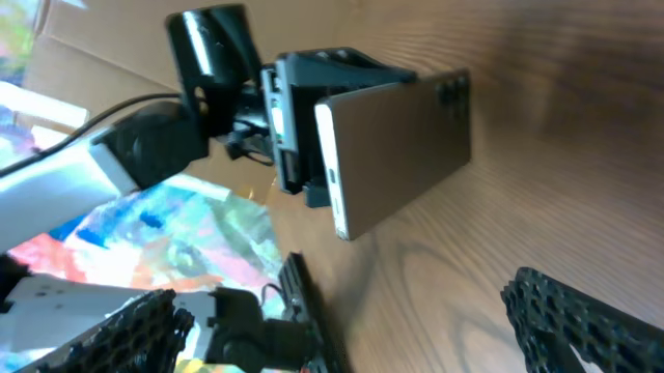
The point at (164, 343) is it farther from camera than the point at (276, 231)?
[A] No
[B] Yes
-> A
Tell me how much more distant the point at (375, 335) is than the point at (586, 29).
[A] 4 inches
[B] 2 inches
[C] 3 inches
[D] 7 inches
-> A
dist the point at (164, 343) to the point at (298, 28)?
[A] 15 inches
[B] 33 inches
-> B
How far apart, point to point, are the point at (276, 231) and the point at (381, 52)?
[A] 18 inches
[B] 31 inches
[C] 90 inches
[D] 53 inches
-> A
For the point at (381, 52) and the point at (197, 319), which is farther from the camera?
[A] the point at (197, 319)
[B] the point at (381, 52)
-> B
